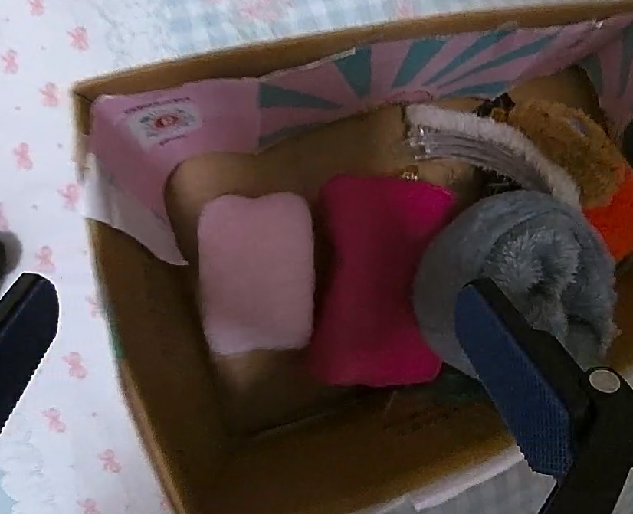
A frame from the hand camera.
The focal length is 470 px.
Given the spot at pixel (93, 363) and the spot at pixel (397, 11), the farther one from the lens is the spot at pixel (397, 11).
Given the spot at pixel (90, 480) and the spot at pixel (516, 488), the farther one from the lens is the spot at pixel (516, 488).
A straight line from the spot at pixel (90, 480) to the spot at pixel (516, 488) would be 213 mm long.
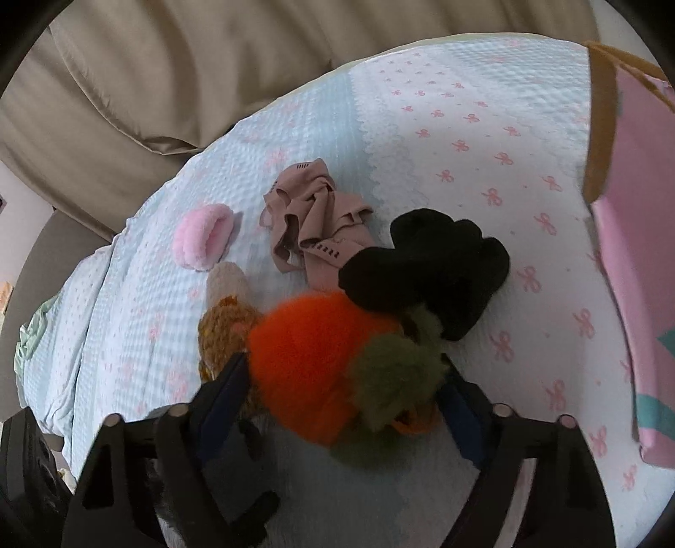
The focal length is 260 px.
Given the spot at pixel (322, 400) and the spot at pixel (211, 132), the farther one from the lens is the spot at pixel (211, 132).
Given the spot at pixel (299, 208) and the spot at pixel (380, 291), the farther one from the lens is the spot at pixel (299, 208).
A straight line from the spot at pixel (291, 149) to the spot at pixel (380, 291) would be 270 mm long.
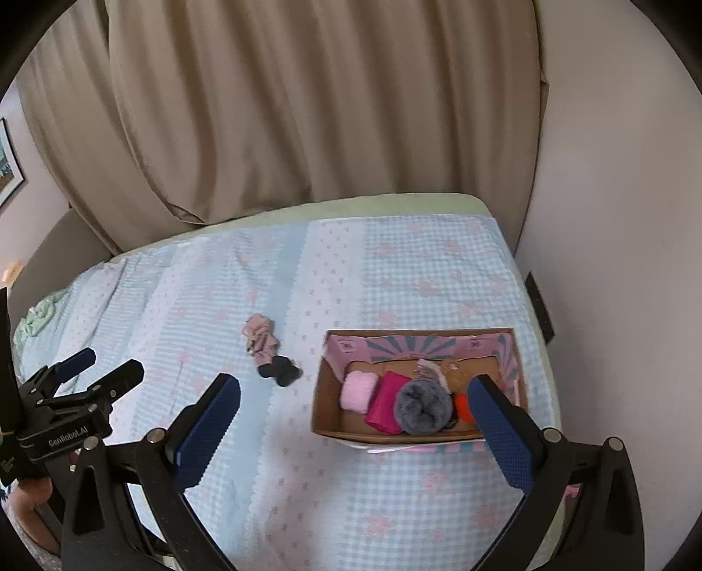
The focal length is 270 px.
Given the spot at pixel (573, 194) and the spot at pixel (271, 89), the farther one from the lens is the spot at pixel (271, 89).
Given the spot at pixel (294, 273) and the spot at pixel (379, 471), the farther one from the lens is the spot at pixel (294, 273).
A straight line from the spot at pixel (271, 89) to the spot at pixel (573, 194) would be 870 mm long.
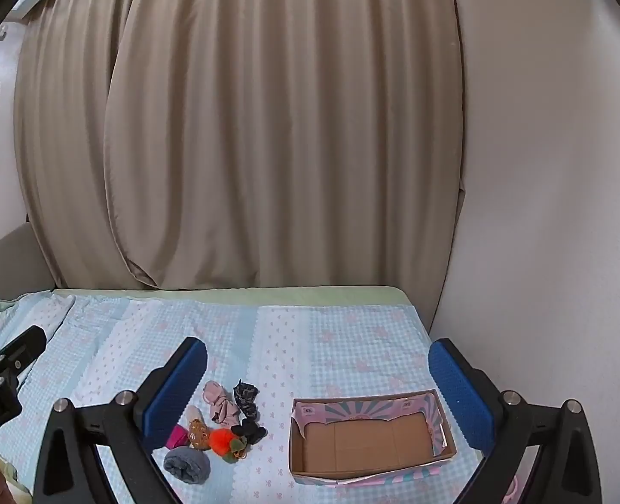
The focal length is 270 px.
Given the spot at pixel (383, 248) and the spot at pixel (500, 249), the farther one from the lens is the spot at pixel (383, 248).
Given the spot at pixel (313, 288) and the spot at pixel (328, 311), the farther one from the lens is the spot at pixel (313, 288).
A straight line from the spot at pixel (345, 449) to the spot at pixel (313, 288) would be 631 mm long.
